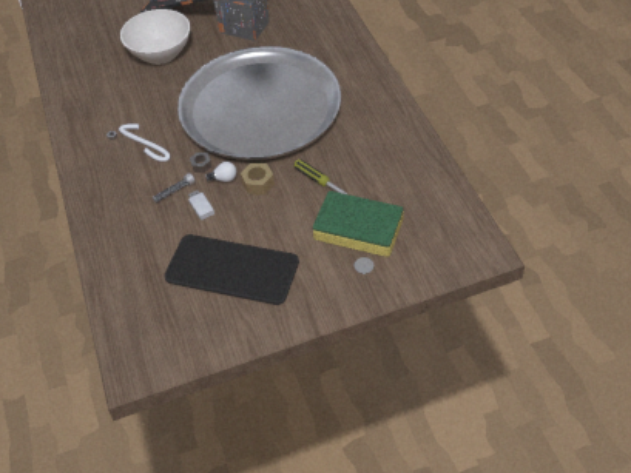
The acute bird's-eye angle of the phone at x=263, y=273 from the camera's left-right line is 16 degrees.
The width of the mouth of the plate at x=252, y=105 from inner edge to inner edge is 23.4 centimetres.
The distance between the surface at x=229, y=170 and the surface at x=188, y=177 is 5.6 centimetres.
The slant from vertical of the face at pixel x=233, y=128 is 90 degrees.
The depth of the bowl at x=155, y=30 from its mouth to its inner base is 3.8 centimetres.
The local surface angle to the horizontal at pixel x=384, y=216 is 0 degrees.
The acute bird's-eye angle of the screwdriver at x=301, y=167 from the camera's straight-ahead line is 43 degrees.
